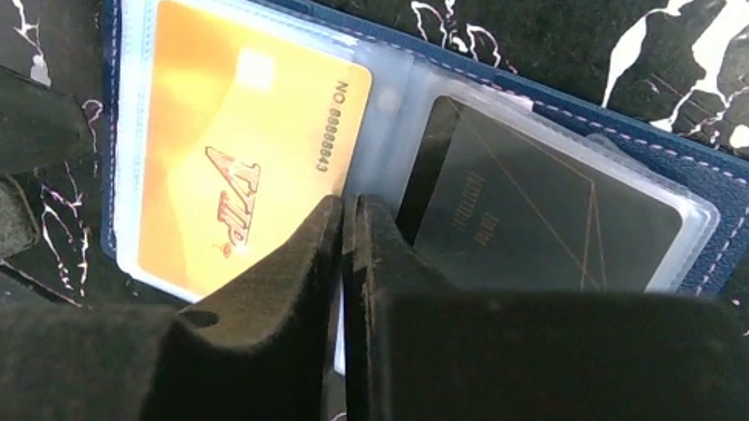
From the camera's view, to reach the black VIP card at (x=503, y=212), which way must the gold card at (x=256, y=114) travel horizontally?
right

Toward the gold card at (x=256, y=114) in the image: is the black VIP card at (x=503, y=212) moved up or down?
up

